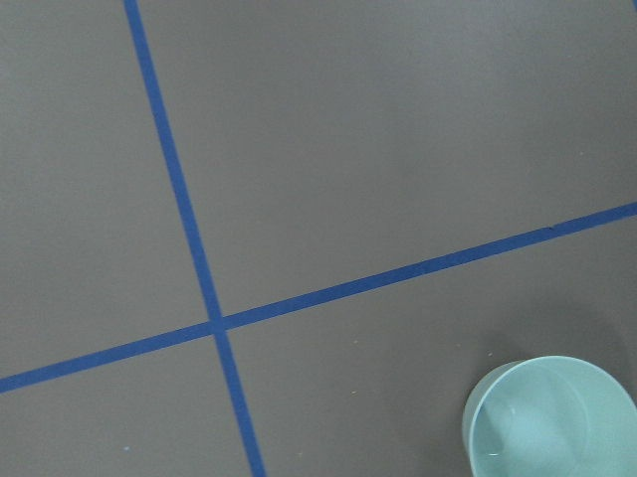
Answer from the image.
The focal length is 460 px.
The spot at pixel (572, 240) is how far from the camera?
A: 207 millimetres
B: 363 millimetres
B
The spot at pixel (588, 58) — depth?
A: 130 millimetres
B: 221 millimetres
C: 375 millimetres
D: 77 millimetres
C
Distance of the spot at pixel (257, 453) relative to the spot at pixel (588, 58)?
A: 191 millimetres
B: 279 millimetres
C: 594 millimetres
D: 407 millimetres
D
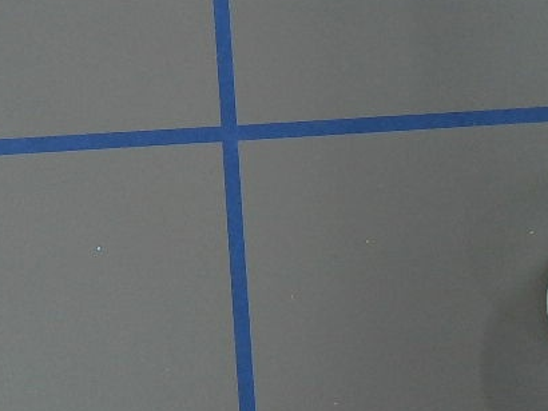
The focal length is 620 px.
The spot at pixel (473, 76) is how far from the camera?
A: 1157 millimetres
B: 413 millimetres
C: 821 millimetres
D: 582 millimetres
B
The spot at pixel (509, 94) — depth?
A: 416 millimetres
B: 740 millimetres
A
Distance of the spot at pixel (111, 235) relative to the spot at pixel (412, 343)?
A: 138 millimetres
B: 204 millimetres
B
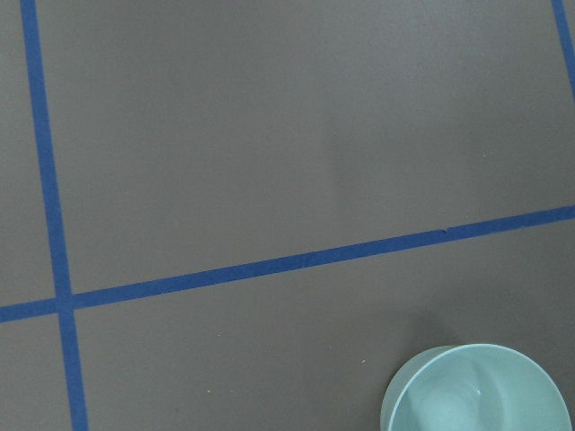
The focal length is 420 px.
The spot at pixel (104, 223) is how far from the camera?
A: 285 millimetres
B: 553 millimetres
A
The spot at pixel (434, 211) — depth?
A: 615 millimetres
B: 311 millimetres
B
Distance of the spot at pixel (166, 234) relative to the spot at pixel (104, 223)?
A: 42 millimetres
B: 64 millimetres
A
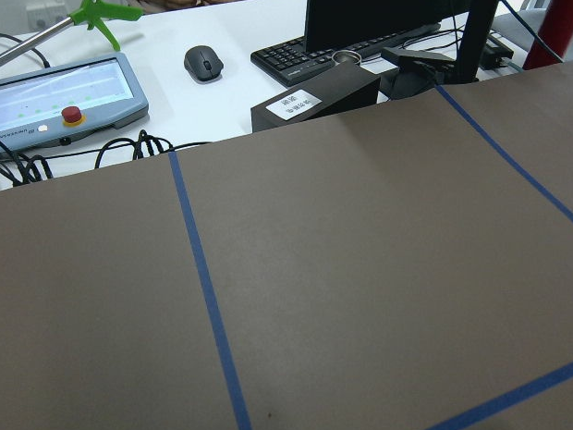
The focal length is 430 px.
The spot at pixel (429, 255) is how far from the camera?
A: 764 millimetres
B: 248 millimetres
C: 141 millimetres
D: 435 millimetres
D
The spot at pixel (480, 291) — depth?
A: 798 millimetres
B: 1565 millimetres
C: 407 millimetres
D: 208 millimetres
C
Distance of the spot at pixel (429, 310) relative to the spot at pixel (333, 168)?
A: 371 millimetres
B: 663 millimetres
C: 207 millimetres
C
